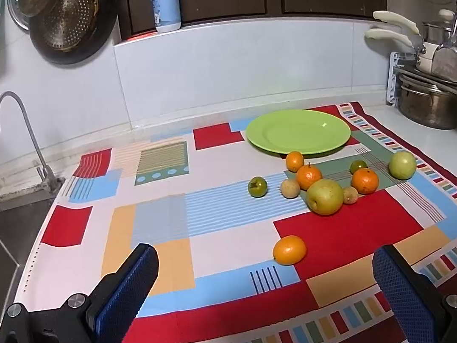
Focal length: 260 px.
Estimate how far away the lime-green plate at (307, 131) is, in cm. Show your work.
Actual size ≈ 21.8 cm
Opposite edges: (246, 132), (350, 132)
Apparent size = 350 − 246 = 104 px
Distance from the camera = focal length × actual size / apparent size = 260 × 21.8 / 104 = 54.5 cm
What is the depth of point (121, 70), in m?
0.481
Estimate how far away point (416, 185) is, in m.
0.384
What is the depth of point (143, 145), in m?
0.551
